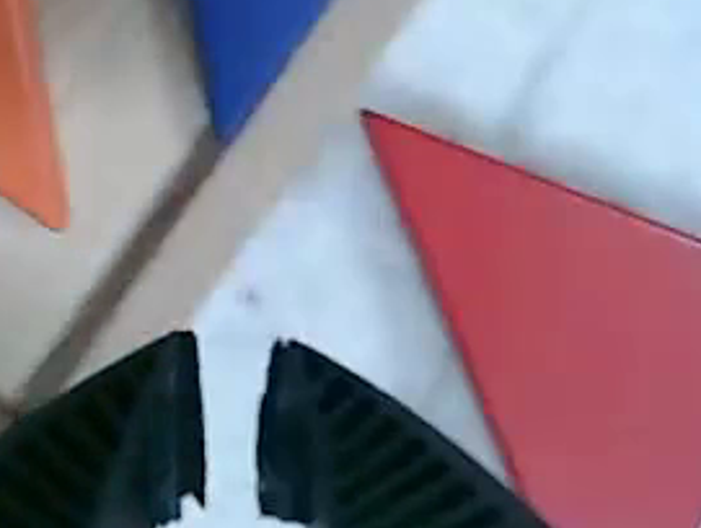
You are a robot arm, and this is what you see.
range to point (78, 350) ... 169 mm
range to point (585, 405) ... 174 mm
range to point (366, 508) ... 105 mm
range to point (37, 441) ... 110 mm
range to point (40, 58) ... 154 mm
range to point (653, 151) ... 172 mm
